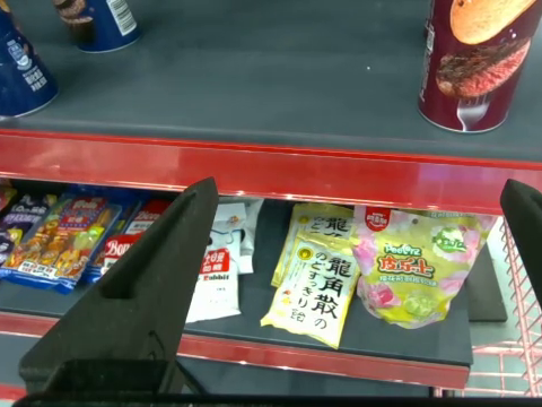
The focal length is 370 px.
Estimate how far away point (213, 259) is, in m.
0.642
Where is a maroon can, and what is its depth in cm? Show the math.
Position in the image: (482, 29)
Opposite edges: (425, 57), (521, 67)
Size in the image = sqrt((521 - 425)**2 + (67 - 57)**2) = 97 px
Real size ~ 5.9 cm
Depth = focal length * real size / size in the image = 370 * 5.9 / 97 = 22.5 cm
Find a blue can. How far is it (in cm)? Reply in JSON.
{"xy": [101, 23], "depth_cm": 35.2}
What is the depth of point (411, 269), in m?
0.517
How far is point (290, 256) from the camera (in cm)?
65.8
